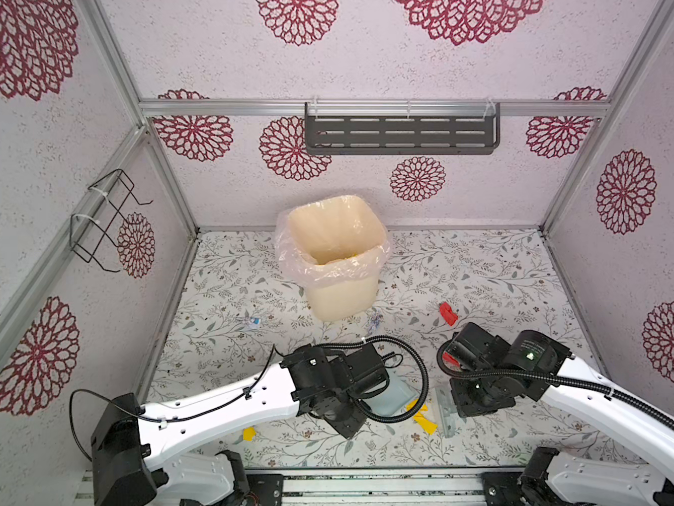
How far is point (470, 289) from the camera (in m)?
1.086
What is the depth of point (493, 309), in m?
1.046
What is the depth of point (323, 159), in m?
1.083
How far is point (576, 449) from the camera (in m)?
0.813
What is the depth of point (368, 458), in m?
0.803
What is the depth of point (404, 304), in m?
1.060
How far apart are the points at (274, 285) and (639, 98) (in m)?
1.037
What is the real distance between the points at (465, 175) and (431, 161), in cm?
12.0
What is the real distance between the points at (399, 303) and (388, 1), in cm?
71.8
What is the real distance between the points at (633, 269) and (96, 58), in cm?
133.5
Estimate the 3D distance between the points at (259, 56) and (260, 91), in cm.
8.4
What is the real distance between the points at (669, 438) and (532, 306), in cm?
65.4
